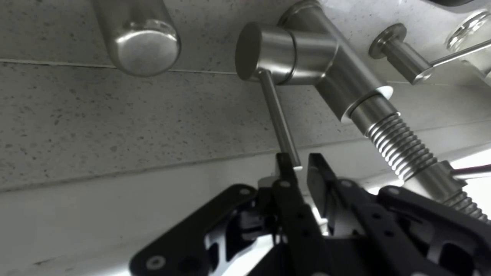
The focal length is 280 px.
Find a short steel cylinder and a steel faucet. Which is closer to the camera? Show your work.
Short steel cylinder: pixel (147, 50), depth ≈ 15.9 cm
Steel faucet: pixel (345, 84), depth ≈ 22.6 cm
Depths: 15.9 < 22.6
Closer: short steel cylinder
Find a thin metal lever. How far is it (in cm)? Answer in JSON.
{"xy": [277, 114], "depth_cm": 18.6}
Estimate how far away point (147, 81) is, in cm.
24.1
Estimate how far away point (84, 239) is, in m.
0.15
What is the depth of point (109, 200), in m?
0.17
